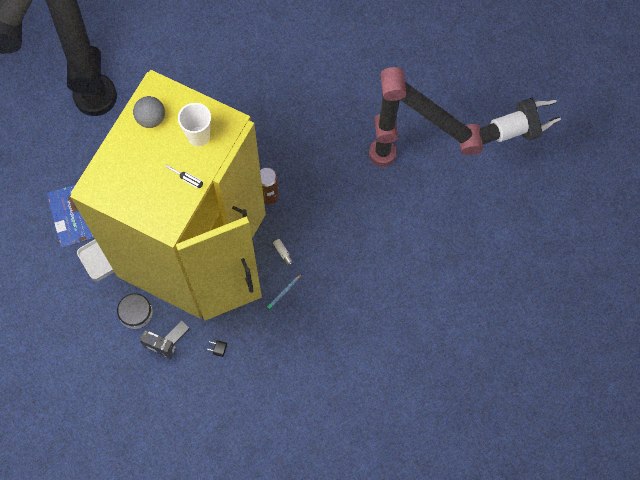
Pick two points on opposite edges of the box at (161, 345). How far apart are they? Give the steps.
Real size ≈ 8.7 cm
Opposite edges: (141, 337), (174, 351)
Apparent size = √((174 − 141)² + (351 − 337)²) = 36 px
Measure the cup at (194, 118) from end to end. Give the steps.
Real size ≈ 8.7 cm
Opposite edges: (194, 103), (194, 145)
Apparent size = 145 − 103 = 42 px
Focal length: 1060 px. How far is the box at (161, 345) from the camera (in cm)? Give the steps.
Depth = focal length × real size / apparent size = 1060 × 8.7 / 36 = 256.2 cm
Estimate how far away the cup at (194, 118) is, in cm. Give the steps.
Depth = focal length × real size / apparent size = 1060 × 8.7 / 42 = 219.6 cm
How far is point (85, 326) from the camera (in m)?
2.669
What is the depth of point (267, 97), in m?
2.884
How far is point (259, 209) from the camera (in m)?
2.673
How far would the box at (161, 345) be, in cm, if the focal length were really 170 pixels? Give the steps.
Depth = focal length × real size / apparent size = 170 × 8.7 / 36 = 41.1 cm
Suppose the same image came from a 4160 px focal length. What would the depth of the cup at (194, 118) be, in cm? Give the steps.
Depth = focal length × real size / apparent size = 4160 × 8.7 / 42 = 861.7 cm
